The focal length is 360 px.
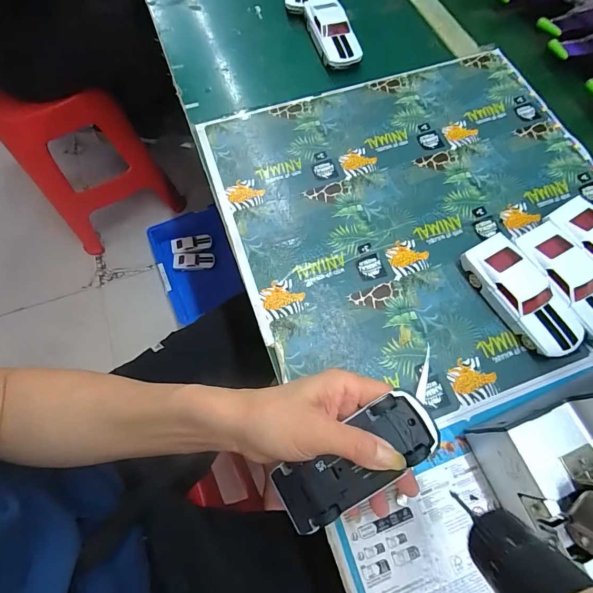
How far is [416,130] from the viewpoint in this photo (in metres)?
0.454

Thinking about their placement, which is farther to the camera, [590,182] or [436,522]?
[590,182]

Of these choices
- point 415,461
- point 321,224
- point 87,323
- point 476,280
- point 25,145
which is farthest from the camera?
point 87,323

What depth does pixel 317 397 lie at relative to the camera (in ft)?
0.876

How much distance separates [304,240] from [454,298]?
0.567 ft

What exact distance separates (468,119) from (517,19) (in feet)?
0.845

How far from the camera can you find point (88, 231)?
1.191 m

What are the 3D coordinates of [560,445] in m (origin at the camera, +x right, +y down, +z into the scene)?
(0.183, 0.103, 0.245)

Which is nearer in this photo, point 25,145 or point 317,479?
point 317,479

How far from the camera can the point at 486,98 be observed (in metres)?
0.469

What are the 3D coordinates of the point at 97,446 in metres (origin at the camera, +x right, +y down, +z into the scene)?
(-0.168, 0.127, 0.316)

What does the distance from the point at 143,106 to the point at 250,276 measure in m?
0.775

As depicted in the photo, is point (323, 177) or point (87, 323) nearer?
point (323, 177)

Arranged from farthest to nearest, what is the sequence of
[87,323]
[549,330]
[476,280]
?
1. [87,323]
2. [476,280]
3. [549,330]

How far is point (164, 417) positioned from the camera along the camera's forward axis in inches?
11.61

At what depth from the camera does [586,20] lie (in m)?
0.494

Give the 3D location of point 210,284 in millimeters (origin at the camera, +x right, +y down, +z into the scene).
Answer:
(-286, -43, 1209)

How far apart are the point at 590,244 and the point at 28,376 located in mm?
562

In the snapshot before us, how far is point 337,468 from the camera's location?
26.8 centimetres

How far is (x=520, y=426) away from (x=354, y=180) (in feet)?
1.005

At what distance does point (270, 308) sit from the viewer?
1.229 feet

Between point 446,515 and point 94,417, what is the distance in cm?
30.3

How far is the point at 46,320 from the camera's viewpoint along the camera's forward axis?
119.1cm
